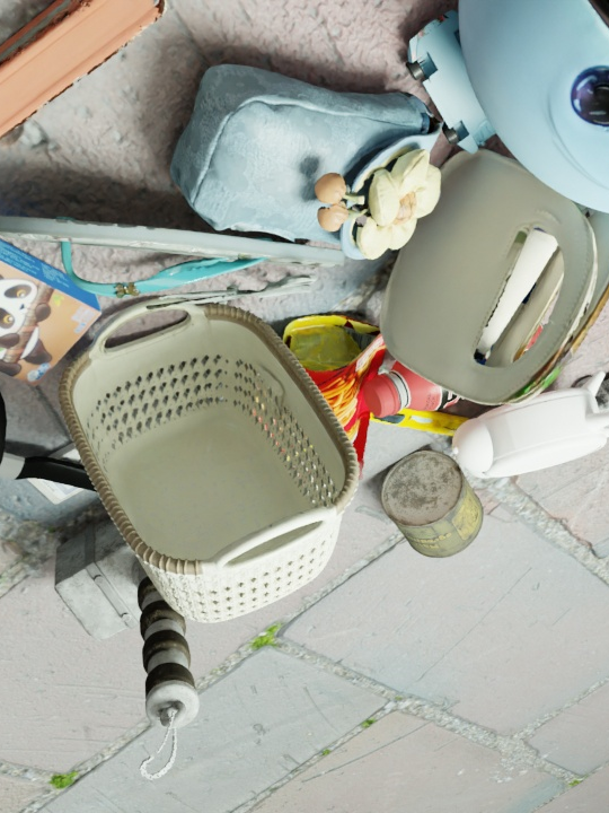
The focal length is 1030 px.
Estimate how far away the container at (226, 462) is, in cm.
80.7
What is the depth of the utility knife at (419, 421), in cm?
103.3
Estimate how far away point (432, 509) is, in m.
1.043
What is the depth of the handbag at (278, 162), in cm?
72.9
